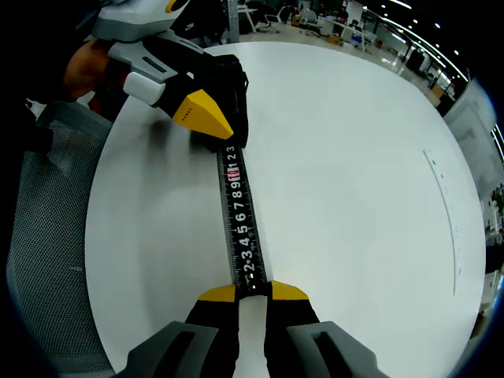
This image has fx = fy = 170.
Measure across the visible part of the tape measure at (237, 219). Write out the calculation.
Actual span ≈ 2.3 cm
Edges: (224, 222), (254, 217)
Span in the image = √((254 − 224)² + (222 − 217)²) = 30 px
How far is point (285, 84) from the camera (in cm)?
20.7
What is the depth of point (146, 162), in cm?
16.1
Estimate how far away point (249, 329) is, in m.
0.11
